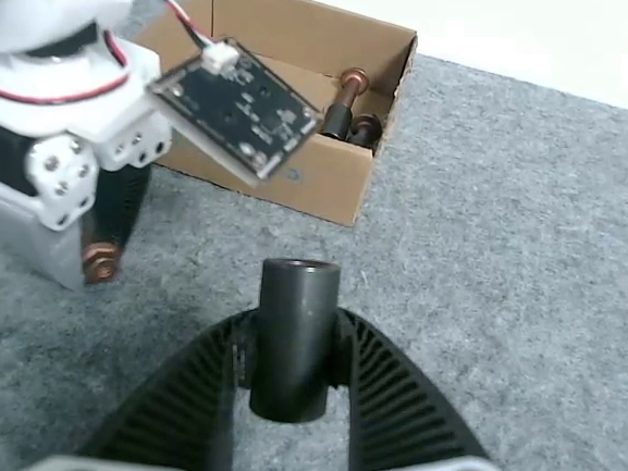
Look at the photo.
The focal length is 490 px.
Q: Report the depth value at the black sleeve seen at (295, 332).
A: 113 millimetres
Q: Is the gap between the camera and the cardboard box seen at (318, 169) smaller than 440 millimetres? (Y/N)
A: Y
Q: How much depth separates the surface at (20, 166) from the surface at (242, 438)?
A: 35 millimetres
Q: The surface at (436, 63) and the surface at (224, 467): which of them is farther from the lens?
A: the surface at (436, 63)
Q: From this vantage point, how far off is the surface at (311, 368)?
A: 113 millimetres
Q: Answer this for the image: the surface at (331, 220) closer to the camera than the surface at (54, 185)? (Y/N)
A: N
